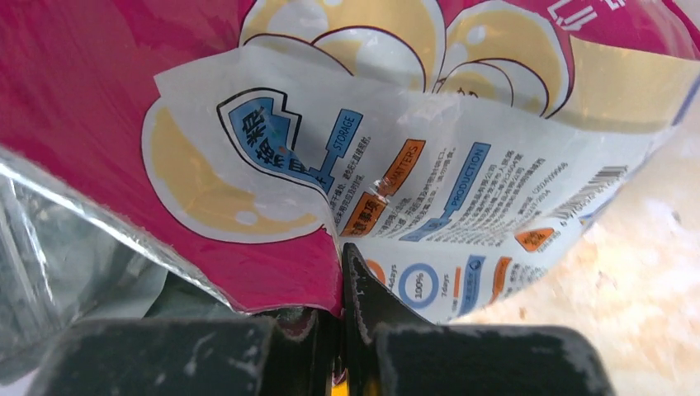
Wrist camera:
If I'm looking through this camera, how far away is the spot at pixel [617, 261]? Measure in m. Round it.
approx. 0.25m
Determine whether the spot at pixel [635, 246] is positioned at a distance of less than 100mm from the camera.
no
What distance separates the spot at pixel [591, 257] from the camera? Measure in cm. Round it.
approx. 26cm
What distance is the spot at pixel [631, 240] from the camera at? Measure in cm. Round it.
approx. 24cm
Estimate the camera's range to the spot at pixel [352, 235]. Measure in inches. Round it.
approx. 7in
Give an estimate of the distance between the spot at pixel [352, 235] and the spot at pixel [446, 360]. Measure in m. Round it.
approx. 0.14m
